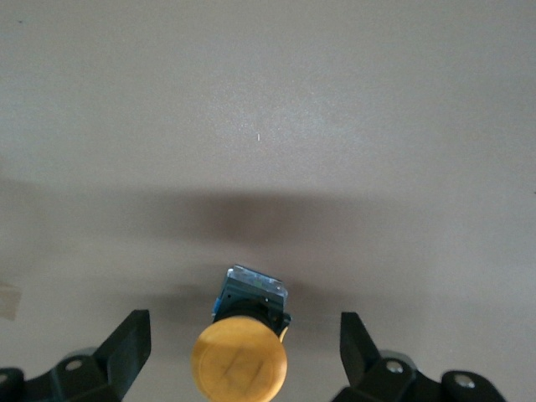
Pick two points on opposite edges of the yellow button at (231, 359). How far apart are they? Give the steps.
Real size ≈ 3.8 cm
Endpoints: (191, 359), (286, 359)
Size in pixels = 286 − 191 = 95 px
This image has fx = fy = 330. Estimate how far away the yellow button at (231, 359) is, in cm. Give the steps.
Depth = focal length × real size / size in pixels = 330 × 3.8 / 95 = 13.2 cm
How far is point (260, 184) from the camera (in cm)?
19.7
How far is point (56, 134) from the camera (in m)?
0.19
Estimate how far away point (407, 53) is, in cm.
18.8
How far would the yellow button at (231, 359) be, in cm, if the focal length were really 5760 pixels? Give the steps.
Depth = focal length × real size / size in pixels = 5760 × 3.8 / 95 = 230.4 cm
